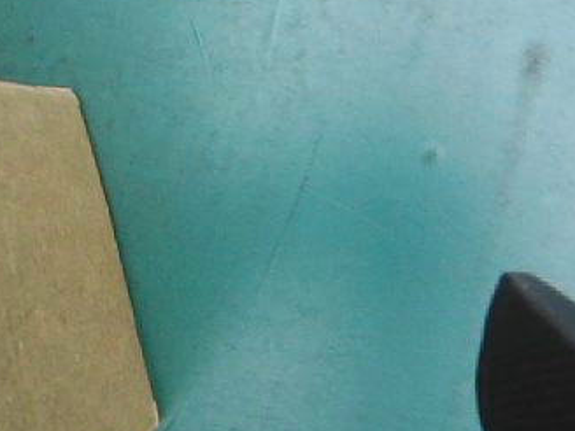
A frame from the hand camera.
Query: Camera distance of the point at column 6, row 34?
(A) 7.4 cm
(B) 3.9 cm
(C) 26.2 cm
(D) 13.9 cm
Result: (C)
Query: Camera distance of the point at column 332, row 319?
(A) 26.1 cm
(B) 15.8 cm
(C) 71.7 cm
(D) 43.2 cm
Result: (A)
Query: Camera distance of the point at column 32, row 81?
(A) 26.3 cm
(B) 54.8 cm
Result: (A)
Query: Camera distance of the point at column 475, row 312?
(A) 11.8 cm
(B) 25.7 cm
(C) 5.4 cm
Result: (B)
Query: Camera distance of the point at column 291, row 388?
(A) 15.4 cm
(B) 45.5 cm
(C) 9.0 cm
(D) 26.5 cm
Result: (D)
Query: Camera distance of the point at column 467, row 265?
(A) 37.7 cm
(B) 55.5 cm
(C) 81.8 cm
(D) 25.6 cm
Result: (D)
